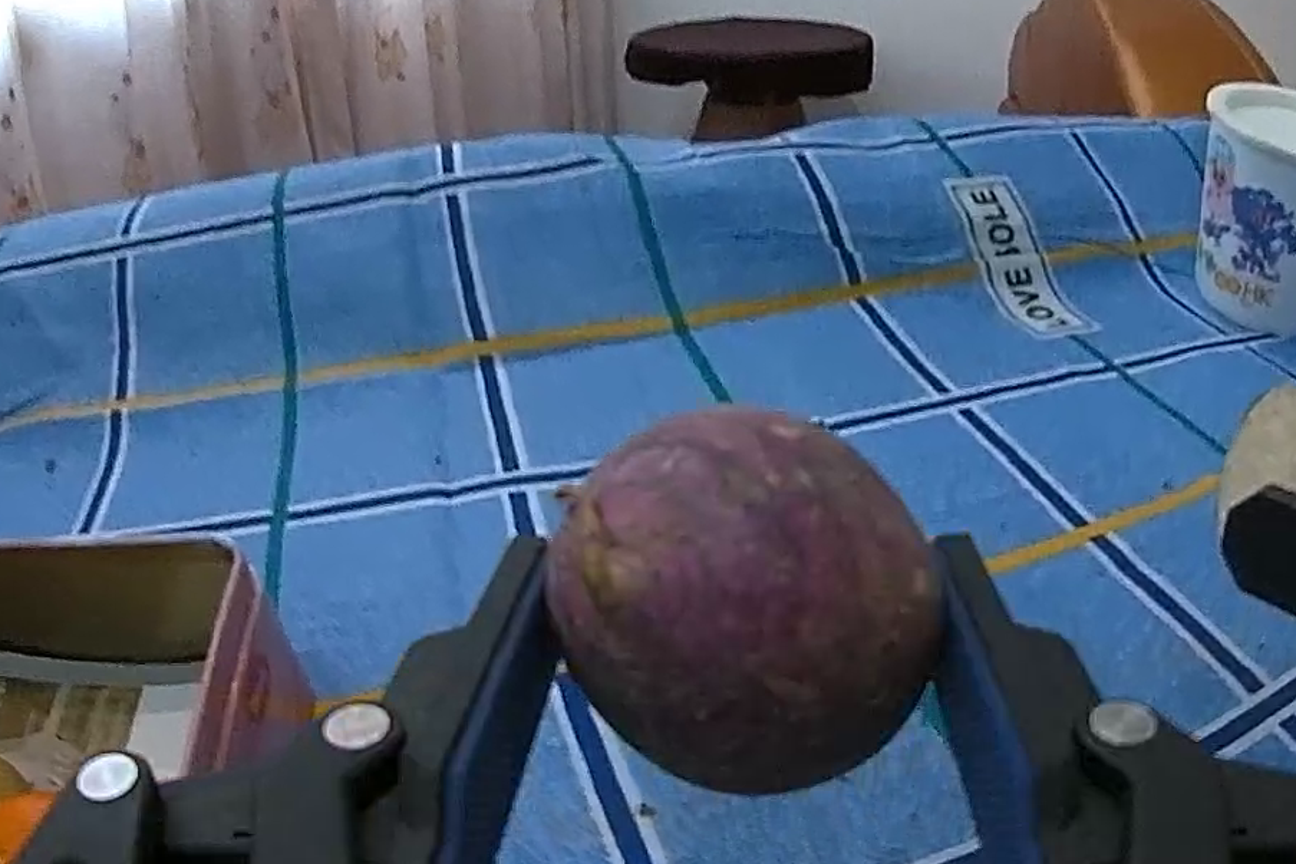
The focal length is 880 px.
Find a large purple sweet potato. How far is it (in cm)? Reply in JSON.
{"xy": [745, 593], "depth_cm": 8.6}
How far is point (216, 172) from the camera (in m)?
1.181
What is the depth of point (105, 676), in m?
0.177
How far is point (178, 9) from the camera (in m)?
1.027
